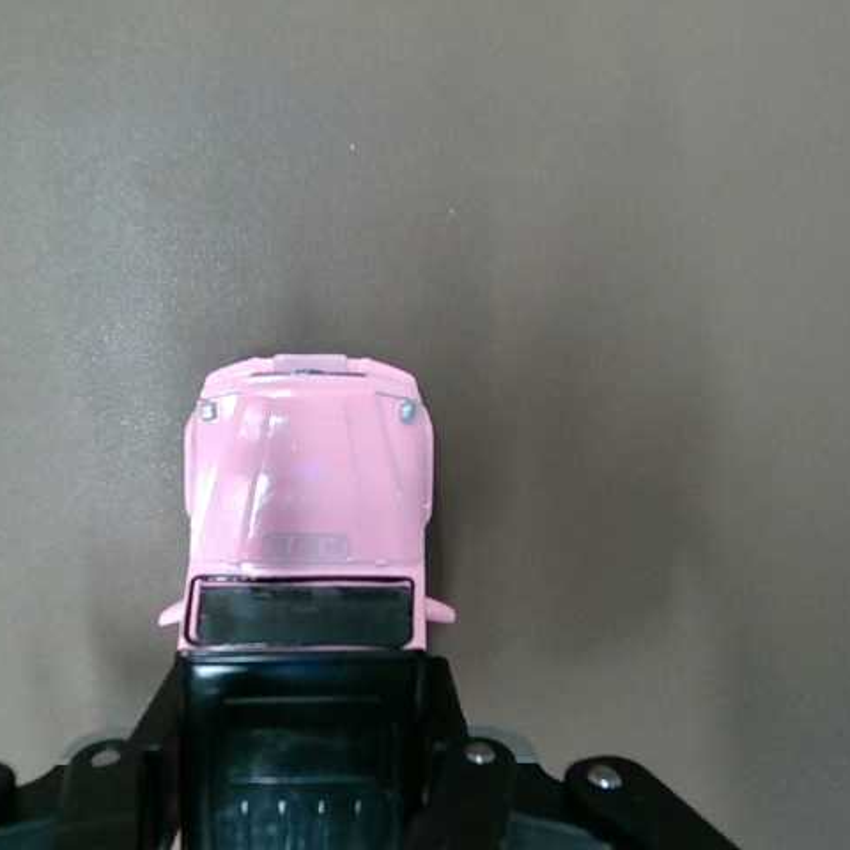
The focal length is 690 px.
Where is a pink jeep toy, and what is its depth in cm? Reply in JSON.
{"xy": [309, 447], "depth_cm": 12.8}
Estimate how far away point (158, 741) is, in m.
0.121
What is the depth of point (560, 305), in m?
0.164
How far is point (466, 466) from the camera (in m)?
0.166
